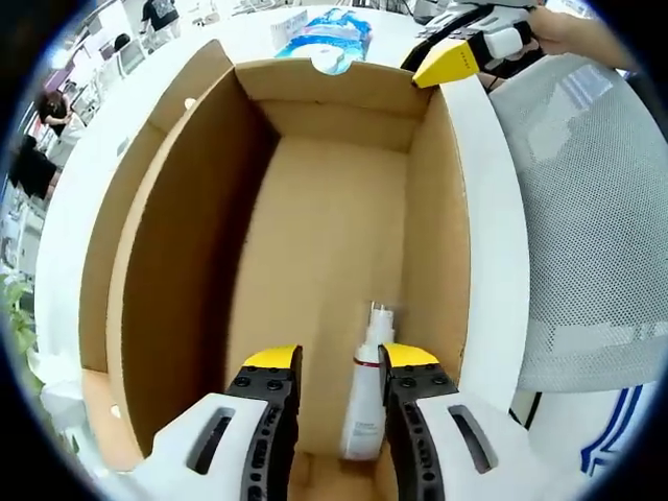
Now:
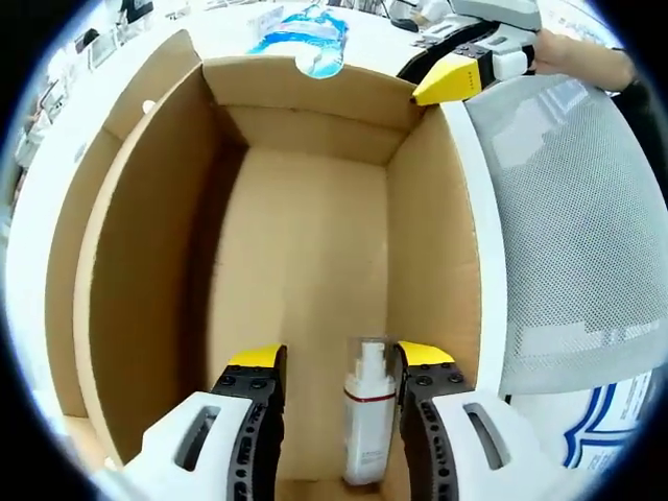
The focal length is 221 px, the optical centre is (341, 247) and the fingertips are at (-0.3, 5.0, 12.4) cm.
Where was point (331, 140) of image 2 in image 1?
[354, 129]
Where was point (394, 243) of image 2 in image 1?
[409, 225]
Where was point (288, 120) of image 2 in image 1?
[315, 112]
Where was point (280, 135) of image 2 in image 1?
[307, 125]
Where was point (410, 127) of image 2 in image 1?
[422, 114]
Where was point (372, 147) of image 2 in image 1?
[391, 135]
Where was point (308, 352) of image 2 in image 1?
[324, 337]
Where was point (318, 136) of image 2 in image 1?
[343, 125]
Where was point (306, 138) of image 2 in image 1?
[332, 127]
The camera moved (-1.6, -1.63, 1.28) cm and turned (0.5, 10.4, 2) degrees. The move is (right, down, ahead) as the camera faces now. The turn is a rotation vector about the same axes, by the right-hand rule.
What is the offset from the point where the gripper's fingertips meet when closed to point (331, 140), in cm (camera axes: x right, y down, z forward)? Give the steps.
Same point in image 1: (354, 129)
Lens distortion: too large to triangulate
Depth by eye ≈ 15.7 cm
Right of the camera ≈ -0.8 cm
Down from the camera ≈ -8.4 cm
From the fingertips = (right, down, depth) - fingertips = (-0.8, -8.4, 15.7) - (-0.3, 5.0, 12.4) = (-0.5, -13.4, 3.3) cm
Between the fingers? no
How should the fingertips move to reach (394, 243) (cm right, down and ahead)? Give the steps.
Same point in image 1: (409, 225)
Lens distortion: too large to triangulate
Depth by eye ≈ 15.7 cm
Right of the camera = (x - centre x) × depth / focal length = (394 - 341) × 15.7 / 221 = 3.8 cm
Down from the camera = (y - centre y) × depth / focal length = (243 - 247) × 15.7 / 221 = -0.3 cm
From the fingertips = (right, down, depth) - fingertips = (3.8, -0.3, 15.7) - (-0.3, 5.0, 12.4) = (4.1, -5.3, 3.3) cm
Between the fingers? no
